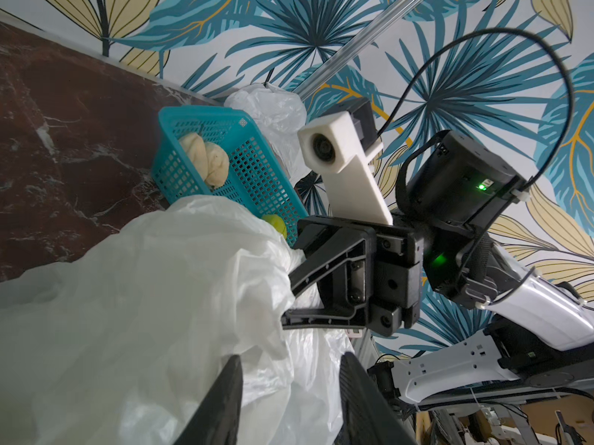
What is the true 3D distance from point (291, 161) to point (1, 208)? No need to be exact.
About 48 cm
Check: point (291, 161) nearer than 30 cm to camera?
No
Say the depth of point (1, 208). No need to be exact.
About 24 cm
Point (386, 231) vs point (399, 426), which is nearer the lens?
Point (399, 426)
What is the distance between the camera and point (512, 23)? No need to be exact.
About 62 cm
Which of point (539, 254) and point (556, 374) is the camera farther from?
Point (539, 254)
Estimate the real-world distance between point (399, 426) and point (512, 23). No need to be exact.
About 90 cm
